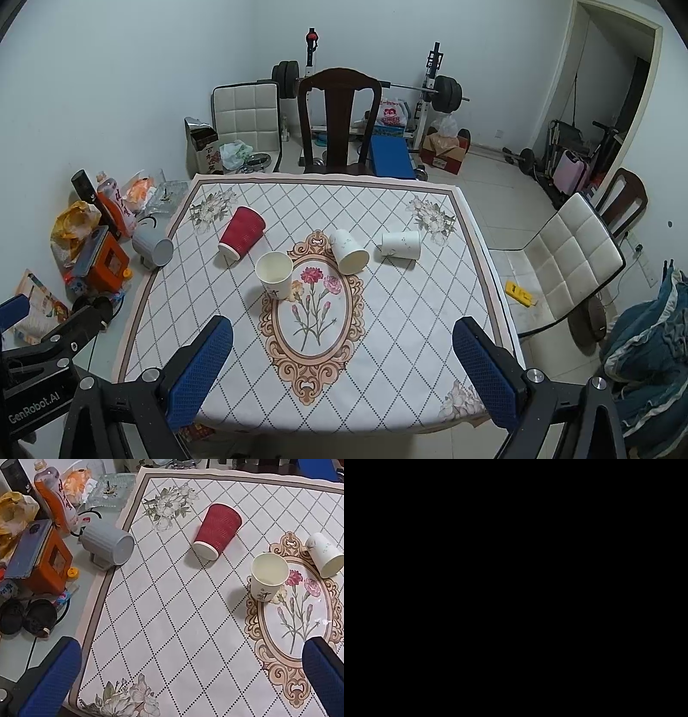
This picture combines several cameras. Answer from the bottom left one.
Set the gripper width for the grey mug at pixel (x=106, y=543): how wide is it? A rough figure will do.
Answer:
12 centimetres.
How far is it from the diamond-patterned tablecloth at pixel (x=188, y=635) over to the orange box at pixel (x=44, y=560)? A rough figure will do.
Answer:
33 centimetres.
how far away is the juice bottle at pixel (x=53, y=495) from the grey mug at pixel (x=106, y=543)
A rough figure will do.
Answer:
19 centimetres.
